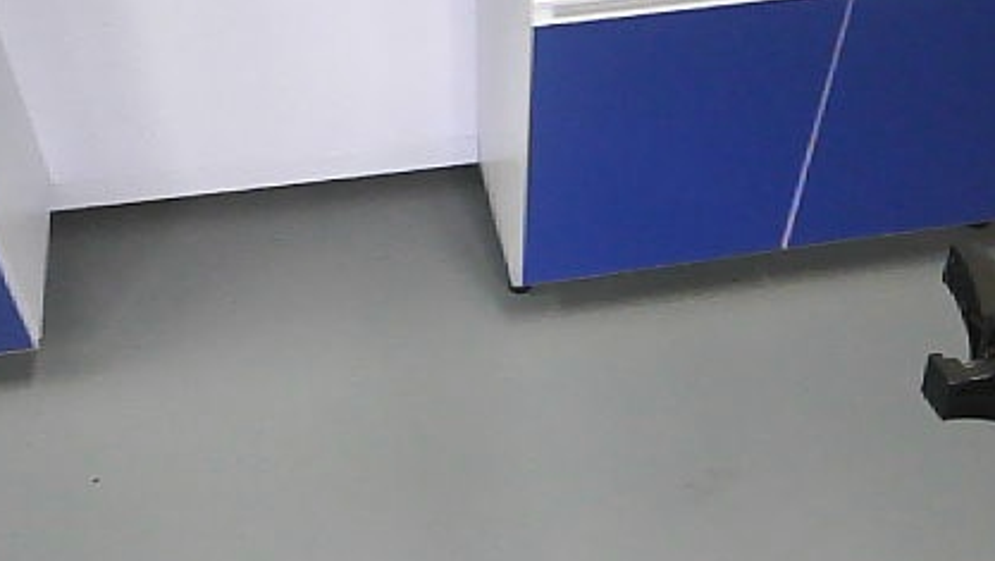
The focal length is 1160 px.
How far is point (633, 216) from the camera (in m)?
1.615
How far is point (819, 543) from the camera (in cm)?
150.5
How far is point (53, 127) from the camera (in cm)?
175.0
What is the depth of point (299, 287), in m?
1.790
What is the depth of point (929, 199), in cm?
172.8
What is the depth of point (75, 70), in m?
1.679
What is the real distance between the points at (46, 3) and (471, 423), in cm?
81.9
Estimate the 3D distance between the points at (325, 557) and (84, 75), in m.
0.793
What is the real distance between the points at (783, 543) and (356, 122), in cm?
91.5
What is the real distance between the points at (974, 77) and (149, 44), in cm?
115.2
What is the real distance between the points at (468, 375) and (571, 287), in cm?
20.6
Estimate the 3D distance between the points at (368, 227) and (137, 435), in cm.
52.6
